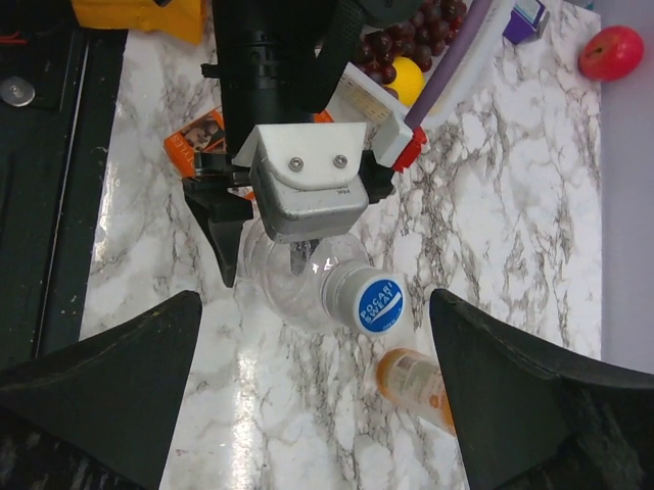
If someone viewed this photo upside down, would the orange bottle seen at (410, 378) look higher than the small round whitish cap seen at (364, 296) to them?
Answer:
yes
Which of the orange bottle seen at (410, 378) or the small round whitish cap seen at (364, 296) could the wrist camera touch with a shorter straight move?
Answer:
the small round whitish cap
